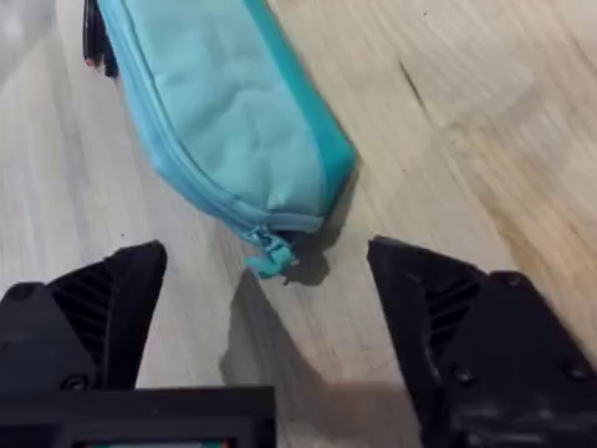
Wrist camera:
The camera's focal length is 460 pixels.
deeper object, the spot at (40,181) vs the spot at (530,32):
the spot at (40,181)
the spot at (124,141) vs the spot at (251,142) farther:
the spot at (124,141)
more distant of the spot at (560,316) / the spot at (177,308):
the spot at (177,308)
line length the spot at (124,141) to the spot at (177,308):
5 inches
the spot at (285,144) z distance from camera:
8 inches
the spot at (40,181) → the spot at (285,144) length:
10 inches
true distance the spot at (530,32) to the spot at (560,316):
5 inches
